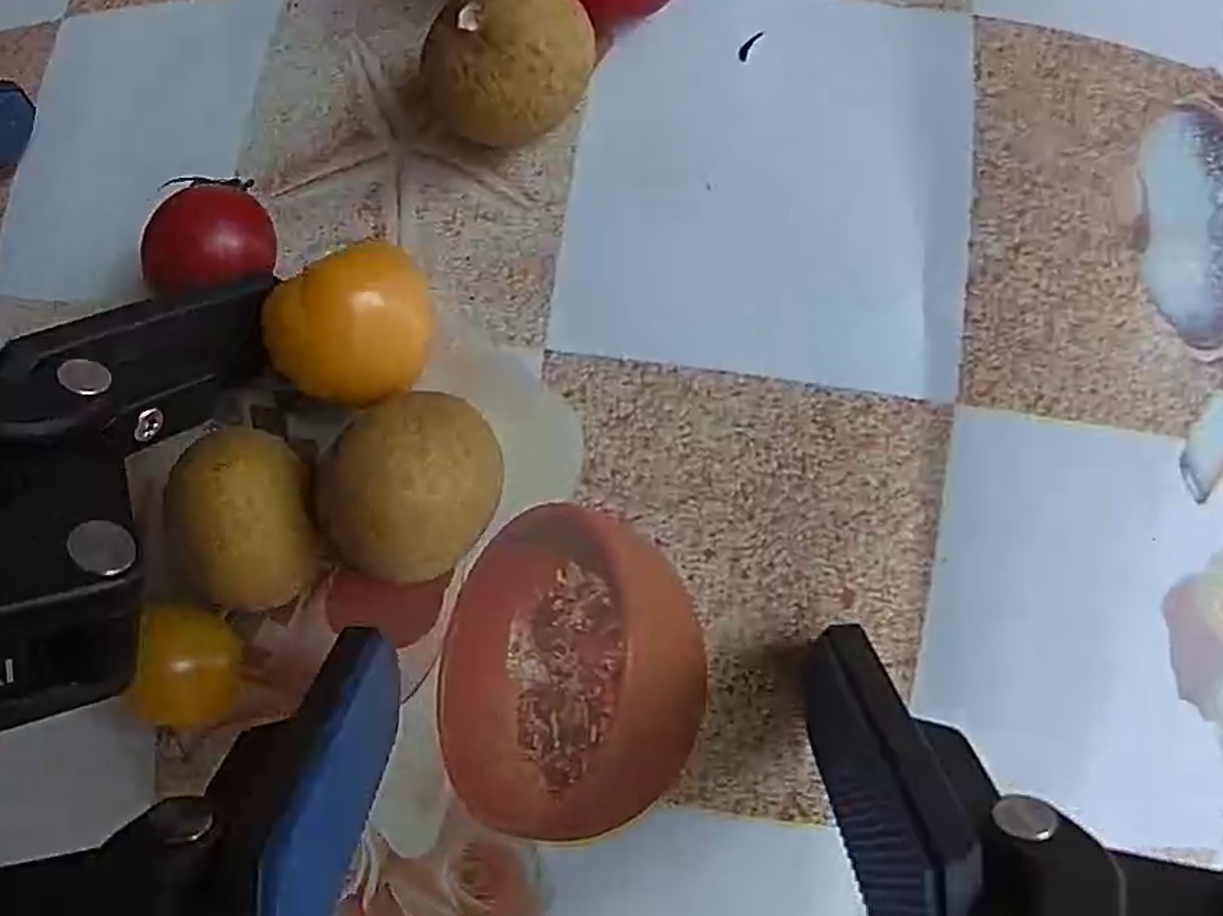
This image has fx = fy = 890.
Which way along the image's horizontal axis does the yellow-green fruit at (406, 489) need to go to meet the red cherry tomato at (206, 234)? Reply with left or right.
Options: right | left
left
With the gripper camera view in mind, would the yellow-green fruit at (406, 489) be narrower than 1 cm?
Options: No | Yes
No
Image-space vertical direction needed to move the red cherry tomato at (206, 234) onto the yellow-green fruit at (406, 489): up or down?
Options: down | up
down
